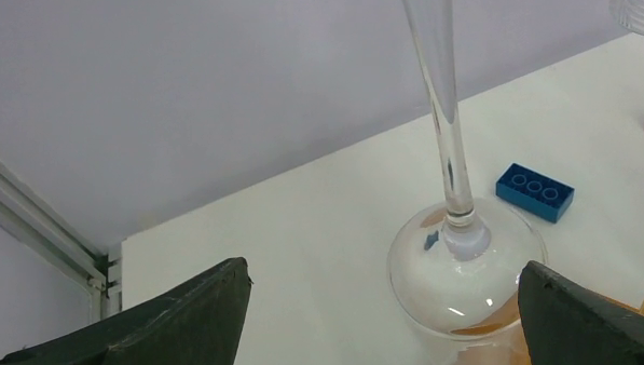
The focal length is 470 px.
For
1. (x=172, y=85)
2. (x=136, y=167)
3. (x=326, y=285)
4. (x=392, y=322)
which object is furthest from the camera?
(x=136, y=167)

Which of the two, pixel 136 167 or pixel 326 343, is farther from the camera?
pixel 136 167

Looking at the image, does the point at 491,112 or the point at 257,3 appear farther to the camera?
the point at 491,112

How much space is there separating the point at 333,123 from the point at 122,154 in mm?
224

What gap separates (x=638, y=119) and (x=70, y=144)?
57.4cm

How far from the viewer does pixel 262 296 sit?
441 millimetres

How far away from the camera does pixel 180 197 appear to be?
550 mm

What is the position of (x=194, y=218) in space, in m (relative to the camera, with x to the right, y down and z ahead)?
(-0.140, 0.041, 0.539)

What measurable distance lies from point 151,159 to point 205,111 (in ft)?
0.254

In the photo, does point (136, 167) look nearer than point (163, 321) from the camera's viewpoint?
No

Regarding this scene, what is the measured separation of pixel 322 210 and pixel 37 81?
27.5cm

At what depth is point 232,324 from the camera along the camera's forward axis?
0.447ft

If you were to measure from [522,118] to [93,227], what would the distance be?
0.494 meters

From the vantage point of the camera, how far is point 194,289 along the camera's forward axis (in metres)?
0.117

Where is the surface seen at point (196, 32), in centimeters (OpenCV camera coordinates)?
(-11.0, -13.4, 44.4)

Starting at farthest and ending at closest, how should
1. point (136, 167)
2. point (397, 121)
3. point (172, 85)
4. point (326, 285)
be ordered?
point (397, 121) → point (136, 167) → point (172, 85) → point (326, 285)

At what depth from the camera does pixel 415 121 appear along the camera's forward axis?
1.806 ft

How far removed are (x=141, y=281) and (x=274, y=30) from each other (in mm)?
284

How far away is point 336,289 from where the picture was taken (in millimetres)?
423

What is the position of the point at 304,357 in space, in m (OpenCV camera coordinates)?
(-0.014, 0.147, 0.386)

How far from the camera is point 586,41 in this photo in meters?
0.569

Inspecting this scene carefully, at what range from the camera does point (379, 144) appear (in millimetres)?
540

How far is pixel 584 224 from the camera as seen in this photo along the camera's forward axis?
396 millimetres
